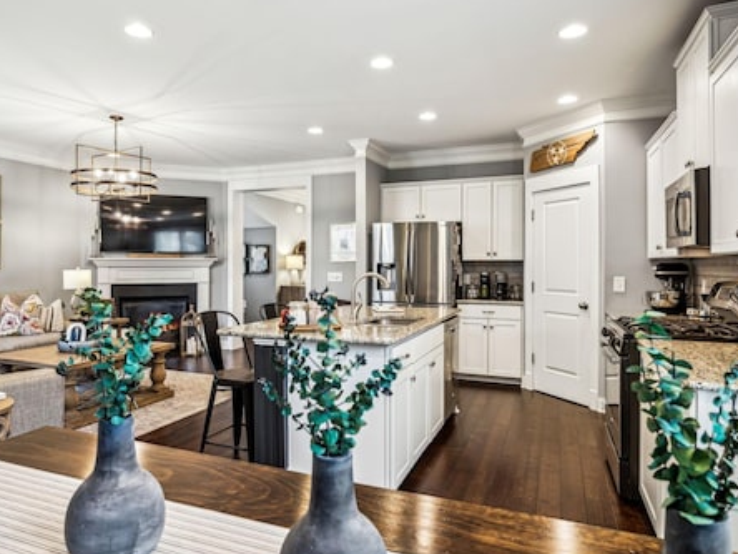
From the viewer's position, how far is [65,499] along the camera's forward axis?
3.32 ft

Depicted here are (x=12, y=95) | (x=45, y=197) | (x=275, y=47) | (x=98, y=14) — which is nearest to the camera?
(x=98, y=14)

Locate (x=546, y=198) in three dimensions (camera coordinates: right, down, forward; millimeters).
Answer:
(1734, -776, 5110)

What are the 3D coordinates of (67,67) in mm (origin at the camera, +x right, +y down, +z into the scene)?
(-2119, -1472, 3405)

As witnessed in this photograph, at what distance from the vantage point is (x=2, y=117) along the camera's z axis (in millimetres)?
4555

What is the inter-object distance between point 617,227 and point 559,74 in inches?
57.3

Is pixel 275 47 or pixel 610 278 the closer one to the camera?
pixel 275 47

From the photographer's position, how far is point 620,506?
2.76m

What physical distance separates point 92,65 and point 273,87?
1289 millimetres

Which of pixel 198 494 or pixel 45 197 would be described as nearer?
pixel 198 494

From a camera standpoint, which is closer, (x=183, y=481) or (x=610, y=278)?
(x=183, y=481)

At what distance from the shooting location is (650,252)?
13.6 feet

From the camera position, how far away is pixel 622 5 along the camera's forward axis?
2.77 m

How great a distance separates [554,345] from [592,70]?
2.49m

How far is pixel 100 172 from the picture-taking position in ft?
14.2

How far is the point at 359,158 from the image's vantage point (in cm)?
574

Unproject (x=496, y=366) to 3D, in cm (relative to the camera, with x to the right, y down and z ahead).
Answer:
(134, 95, 554)

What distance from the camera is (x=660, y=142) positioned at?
3.72 meters

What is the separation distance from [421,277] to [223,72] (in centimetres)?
300

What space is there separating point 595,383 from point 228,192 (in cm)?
525

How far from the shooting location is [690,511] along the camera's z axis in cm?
56

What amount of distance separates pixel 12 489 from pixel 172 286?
630 centimetres

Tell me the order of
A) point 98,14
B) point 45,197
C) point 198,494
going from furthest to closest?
point 45,197 → point 98,14 → point 198,494
